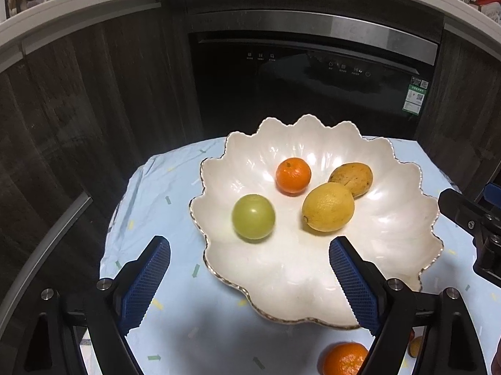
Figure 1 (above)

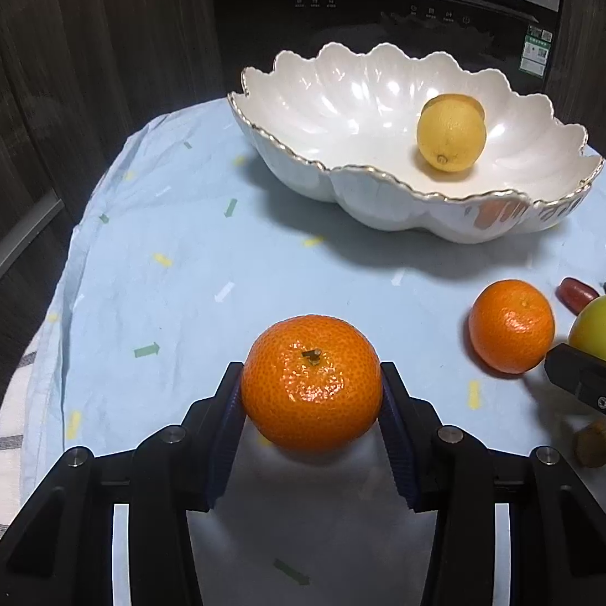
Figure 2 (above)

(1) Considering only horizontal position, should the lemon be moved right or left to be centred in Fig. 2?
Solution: left
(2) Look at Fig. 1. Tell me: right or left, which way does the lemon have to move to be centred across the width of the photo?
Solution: left
